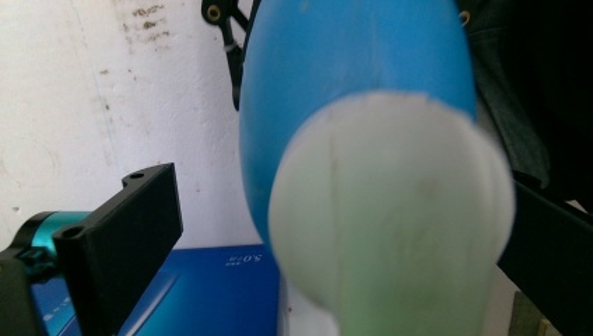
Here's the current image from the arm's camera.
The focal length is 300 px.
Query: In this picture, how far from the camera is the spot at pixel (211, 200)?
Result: 309 mm
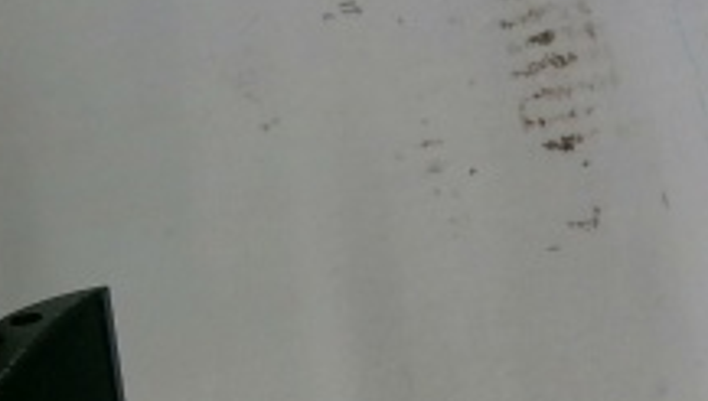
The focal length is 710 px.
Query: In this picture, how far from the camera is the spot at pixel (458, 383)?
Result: 268 mm
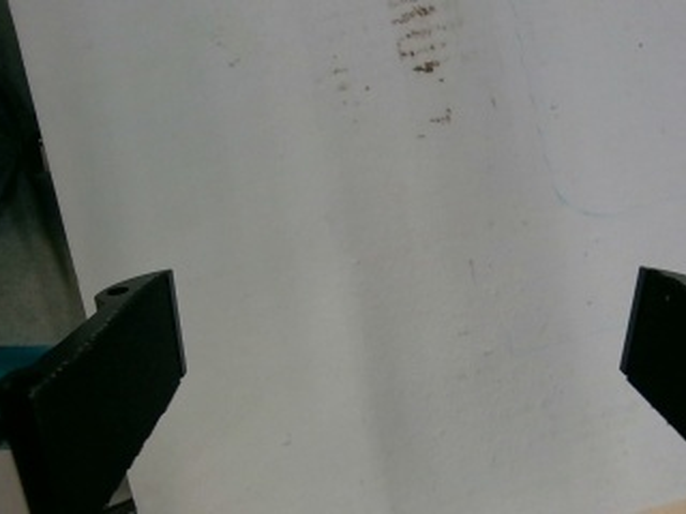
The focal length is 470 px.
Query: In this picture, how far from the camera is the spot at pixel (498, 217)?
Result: 293 mm
